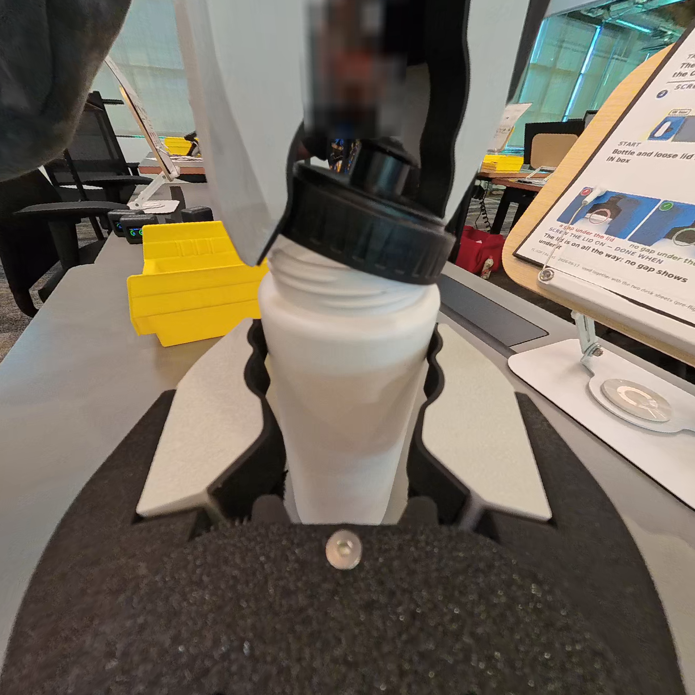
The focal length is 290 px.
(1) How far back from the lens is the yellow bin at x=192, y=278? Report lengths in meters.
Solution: 0.331 meters
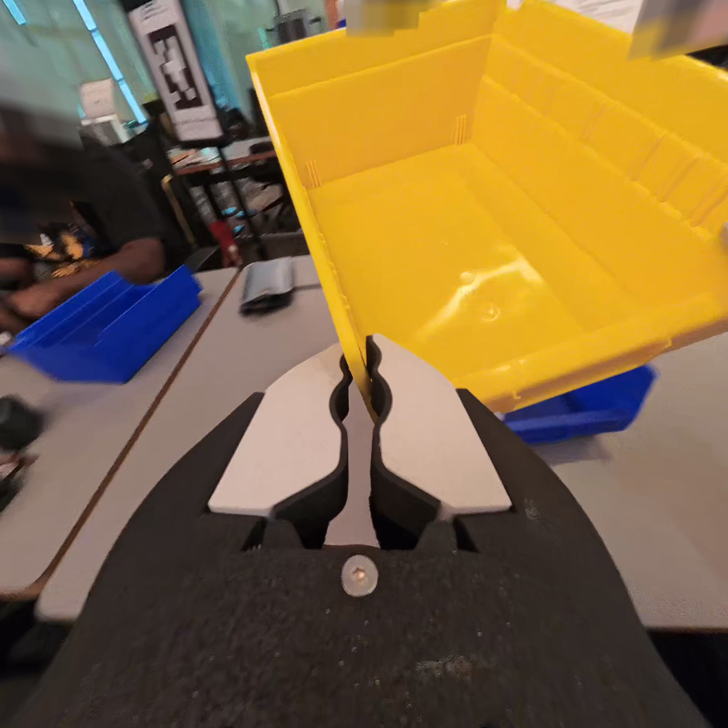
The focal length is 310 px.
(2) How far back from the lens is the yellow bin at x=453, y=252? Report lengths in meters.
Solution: 0.249 meters
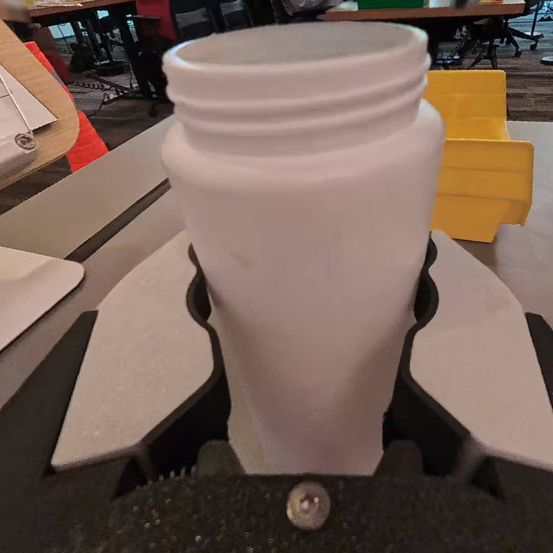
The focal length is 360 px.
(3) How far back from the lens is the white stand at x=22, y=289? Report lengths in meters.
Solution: 0.353 meters
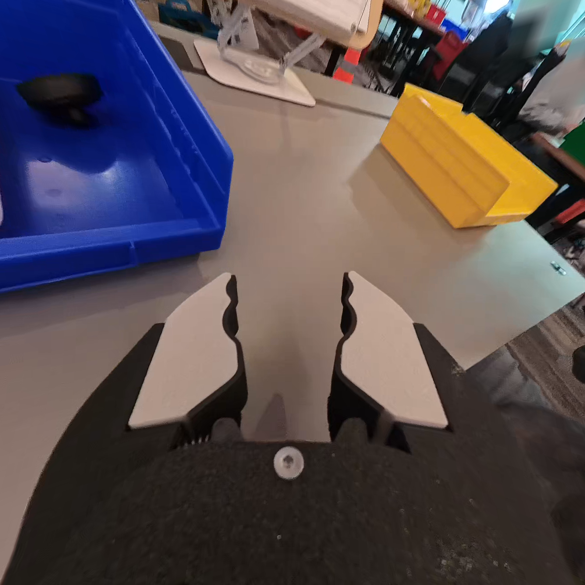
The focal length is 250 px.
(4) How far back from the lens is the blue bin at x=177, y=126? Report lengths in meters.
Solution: 0.207 meters
